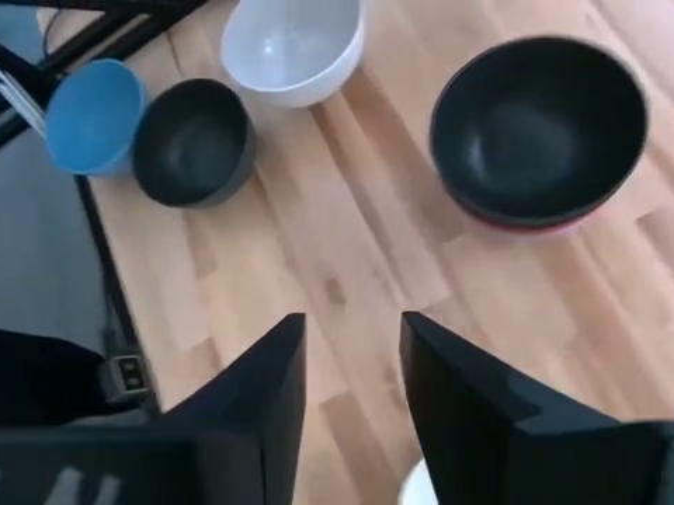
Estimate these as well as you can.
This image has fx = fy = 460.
(1) What distance is the spot at pixel x=389, y=169 from the camera at?
A: 0.511 meters
B: 0.132 meters
C: 0.260 meters
Solution: A
(2) Q: distance between the spot at pixel x=652, y=213 and the spot at pixel x=267, y=143?
A: 0.412 meters
B: 0.718 meters
Solution: A
(3) What's the as-the-crow-flies distance from the spot at pixel x=389, y=169 to the spot at pixel x=621, y=375?
A: 0.299 meters
B: 0.629 meters
Solution: A
